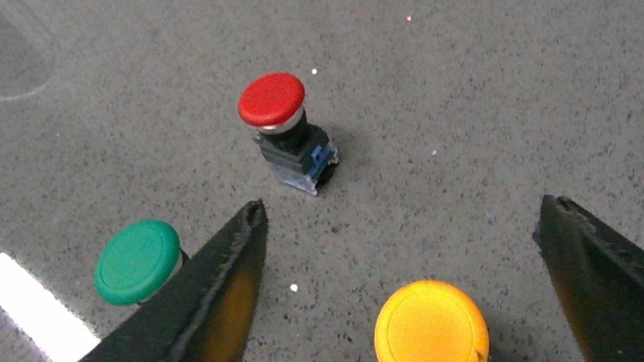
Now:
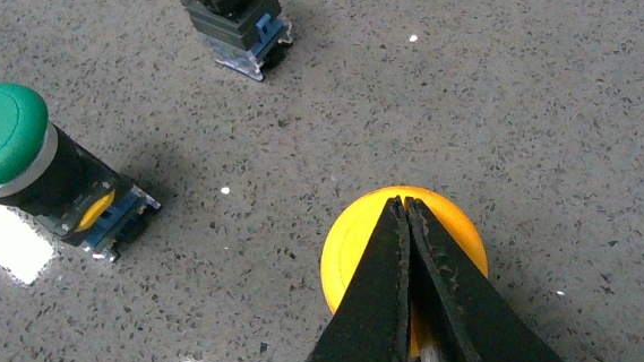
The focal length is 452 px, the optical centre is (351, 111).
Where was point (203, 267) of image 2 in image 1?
[280, 352]
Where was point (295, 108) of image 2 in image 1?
[344, 216]
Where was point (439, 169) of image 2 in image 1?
[461, 262]
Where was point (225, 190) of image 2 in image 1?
[294, 287]
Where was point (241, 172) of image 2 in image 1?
[305, 272]
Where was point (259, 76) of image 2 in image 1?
[314, 192]
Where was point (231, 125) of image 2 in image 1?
[295, 233]
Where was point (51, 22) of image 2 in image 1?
[150, 154]
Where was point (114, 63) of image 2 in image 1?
[201, 186]
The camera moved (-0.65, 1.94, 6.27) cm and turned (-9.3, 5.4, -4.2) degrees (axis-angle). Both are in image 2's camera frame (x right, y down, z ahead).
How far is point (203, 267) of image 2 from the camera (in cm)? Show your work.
In image 1: (280, 352)
Lens distortion: small
With the camera's turn undone = (280, 352) rotated by (9.3, -5.4, 4.2) degrees = (228, 261)
Parallax in x = 228 − 203 = 25 px
Pixels from centre = 228 − 351 = -123 px
Depth = (focal length × move right − pixels from centre × move ahead) / parallax = (452 × (-0.65) − (-123) × 6.27) / 25 = (-293.8 − (-771.21)) / 25 = 477.41 / 25 = 19.1 cm
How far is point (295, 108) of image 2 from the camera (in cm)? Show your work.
In image 1: (344, 216)
Lens distortion: small
With the camera's turn undone = (344, 216) rotated by (9.3, -5.4, 4.2) degrees = (297, 139)
Parallax in y = 139 − 108 = 31 px
Pixels from centre = 139 − 111 = 28 px
Depth = (focal length × move down − pixels from centre × move ahead) / parallax = (452 × 1.94 − 28 × 6.27) / 31 = (876.88 − 175.56) / 31 = 701.32 / 31 = 22.6 cm
